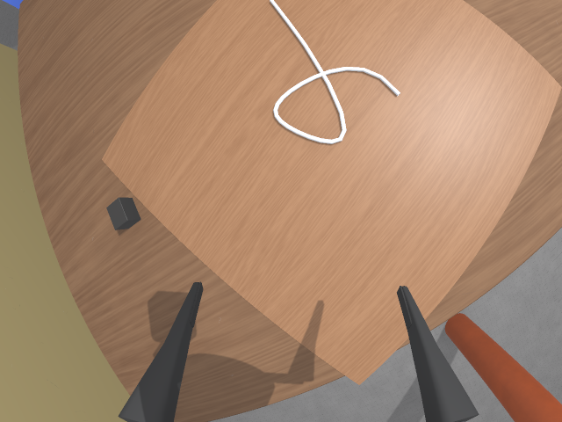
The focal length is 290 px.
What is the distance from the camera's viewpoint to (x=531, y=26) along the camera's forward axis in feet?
0.595

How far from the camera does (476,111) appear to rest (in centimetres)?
20.2

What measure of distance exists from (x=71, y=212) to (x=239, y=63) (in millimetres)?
263

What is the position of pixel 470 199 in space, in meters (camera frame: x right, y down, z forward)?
(0.160, -0.010, 0.206)

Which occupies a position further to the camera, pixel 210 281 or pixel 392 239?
pixel 210 281

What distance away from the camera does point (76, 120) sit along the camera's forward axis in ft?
0.935

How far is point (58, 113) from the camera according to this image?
11.57 inches

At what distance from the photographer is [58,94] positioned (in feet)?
0.968

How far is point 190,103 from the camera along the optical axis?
0.251 meters

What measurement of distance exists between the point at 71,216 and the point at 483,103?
0.460 meters

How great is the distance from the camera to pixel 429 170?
0.212 meters

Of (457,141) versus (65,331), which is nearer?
(457,141)

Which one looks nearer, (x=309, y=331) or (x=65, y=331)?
(x=309, y=331)

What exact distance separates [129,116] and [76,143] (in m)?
0.093

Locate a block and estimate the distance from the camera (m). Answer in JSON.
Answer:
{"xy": [123, 213], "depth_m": 0.244}

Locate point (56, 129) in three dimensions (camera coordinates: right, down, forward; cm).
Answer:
(-30.4, -11.0, 29.4)

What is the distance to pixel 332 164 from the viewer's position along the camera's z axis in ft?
0.747

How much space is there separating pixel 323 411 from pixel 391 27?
43.32 inches
